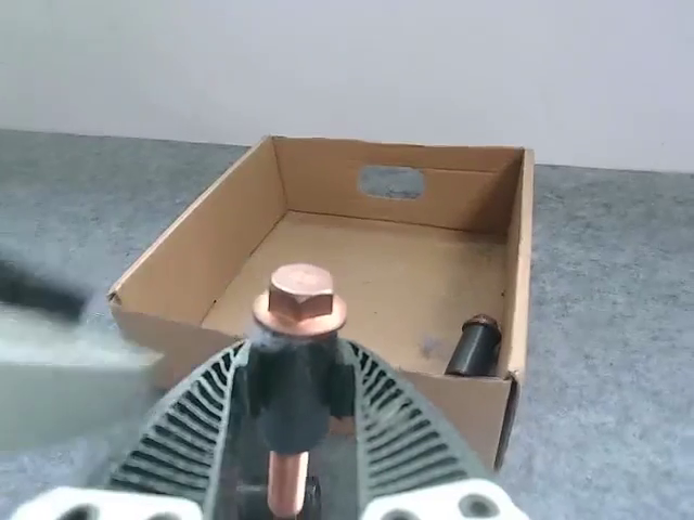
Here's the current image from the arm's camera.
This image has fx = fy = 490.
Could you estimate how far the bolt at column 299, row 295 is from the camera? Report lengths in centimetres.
The bolt at column 299, row 295 sits about 10.8 centimetres away.

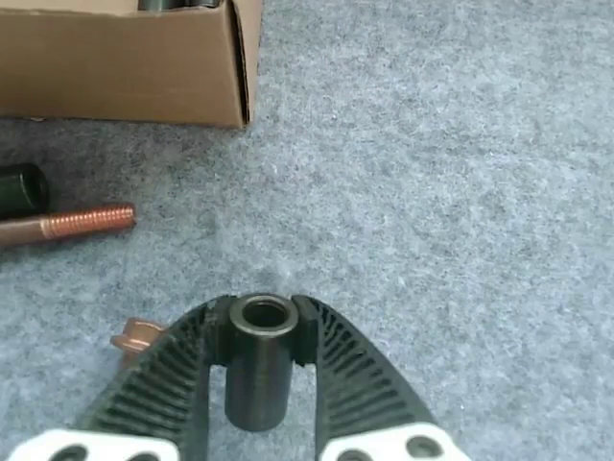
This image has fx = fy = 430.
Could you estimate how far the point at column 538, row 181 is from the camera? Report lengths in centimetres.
The point at column 538, row 181 sits about 17.8 centimetres away.

